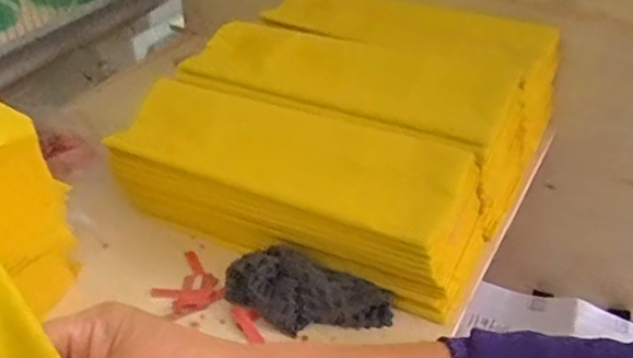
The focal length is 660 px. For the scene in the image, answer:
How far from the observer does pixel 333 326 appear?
2.036ft

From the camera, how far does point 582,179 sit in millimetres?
928

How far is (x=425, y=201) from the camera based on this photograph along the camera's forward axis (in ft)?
1.99

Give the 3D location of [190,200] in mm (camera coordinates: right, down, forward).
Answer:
(-131, 23, 691)

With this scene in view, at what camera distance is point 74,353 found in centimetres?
32.6

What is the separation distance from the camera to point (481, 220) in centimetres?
71.3

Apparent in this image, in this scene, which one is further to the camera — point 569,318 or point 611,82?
point 569,318

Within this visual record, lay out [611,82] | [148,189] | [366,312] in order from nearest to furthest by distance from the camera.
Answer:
1. [366,312]
2. [148,189]
3. [611,82]

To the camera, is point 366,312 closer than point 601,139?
Yes

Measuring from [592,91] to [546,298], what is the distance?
33.4cm

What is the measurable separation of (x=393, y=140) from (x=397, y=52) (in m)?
0.19

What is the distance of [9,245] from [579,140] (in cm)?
71.1

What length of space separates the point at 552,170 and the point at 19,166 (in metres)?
0.69

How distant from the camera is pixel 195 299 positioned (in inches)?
25.66

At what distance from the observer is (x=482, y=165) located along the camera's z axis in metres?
0.66

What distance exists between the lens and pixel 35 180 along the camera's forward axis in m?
0.59

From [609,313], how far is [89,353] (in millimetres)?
869

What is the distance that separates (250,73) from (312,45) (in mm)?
91

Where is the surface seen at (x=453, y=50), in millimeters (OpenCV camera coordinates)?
(163, -153, 792)

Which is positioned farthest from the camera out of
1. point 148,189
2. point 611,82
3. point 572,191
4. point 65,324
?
point 572,191

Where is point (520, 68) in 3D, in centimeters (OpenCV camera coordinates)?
(23.5, -12.7, 76.2)

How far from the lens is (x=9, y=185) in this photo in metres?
0.58
